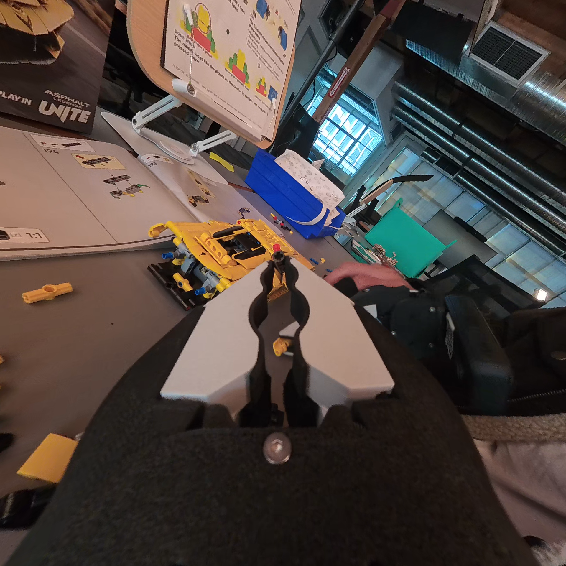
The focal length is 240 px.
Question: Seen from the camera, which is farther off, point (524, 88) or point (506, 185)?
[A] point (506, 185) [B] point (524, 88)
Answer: A

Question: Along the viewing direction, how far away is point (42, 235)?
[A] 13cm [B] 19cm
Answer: B

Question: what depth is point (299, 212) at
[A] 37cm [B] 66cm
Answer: B

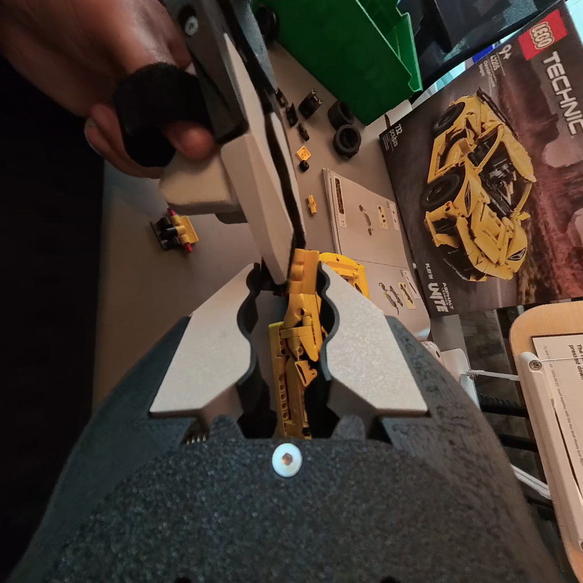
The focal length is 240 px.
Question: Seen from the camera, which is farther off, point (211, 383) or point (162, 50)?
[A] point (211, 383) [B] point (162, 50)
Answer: B

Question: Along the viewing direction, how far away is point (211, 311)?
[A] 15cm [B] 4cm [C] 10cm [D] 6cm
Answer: C

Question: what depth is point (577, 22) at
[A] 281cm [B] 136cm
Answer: A

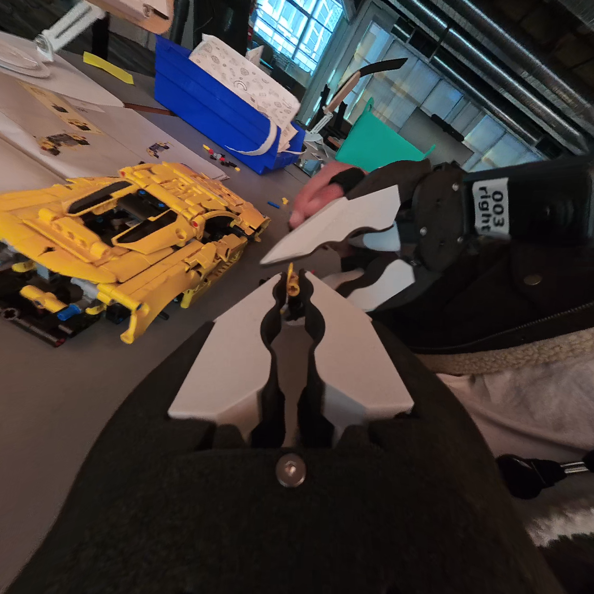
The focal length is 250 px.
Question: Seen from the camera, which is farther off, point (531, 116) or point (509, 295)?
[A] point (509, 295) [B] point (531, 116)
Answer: B

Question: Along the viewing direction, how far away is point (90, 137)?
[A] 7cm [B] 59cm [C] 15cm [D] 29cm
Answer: D

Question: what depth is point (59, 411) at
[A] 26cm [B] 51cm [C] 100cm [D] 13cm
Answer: D

